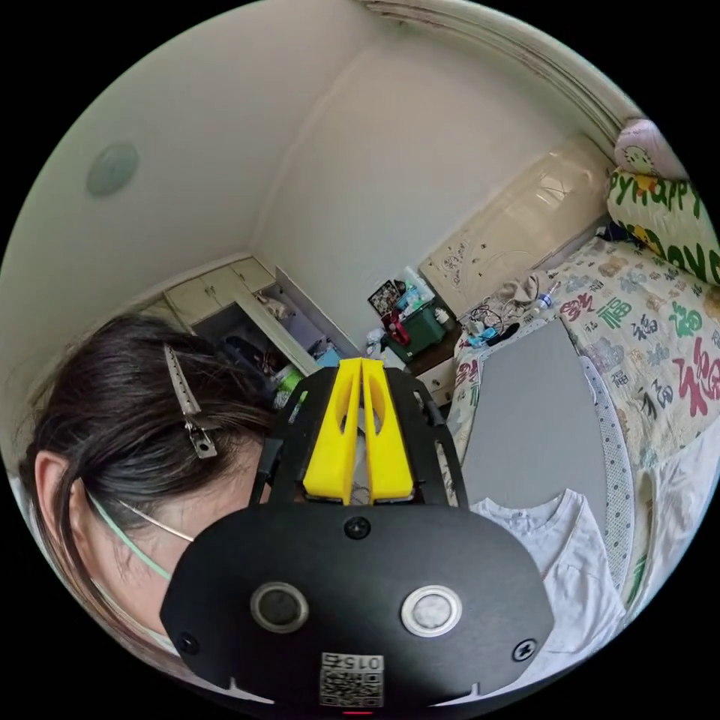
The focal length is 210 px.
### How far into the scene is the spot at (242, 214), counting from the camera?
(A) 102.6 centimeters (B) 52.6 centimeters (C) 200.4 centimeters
C

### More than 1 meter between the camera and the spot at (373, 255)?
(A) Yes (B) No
A

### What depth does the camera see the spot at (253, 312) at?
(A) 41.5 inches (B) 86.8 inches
B

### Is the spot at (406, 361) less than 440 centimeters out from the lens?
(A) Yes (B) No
A

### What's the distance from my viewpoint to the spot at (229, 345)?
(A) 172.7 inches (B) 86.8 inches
B

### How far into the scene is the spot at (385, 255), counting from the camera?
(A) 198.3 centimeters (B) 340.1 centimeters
A

